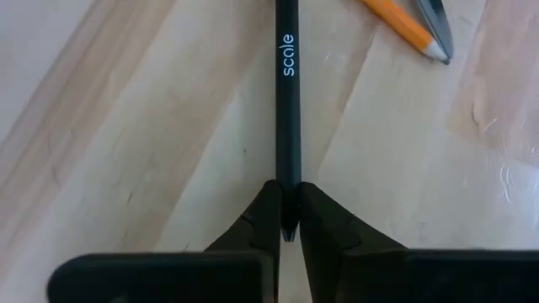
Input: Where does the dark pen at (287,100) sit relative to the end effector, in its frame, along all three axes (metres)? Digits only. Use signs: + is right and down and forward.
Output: [-0.004, -0.038, 0.002]
